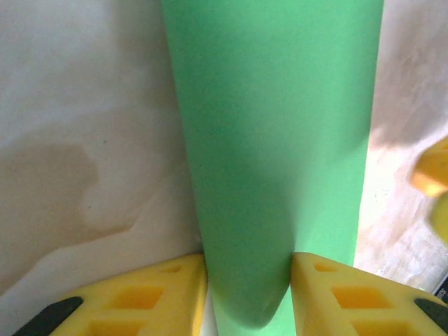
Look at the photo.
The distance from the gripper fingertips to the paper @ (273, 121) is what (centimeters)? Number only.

4.7

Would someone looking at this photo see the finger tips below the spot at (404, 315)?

no

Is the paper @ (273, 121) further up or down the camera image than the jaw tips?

up

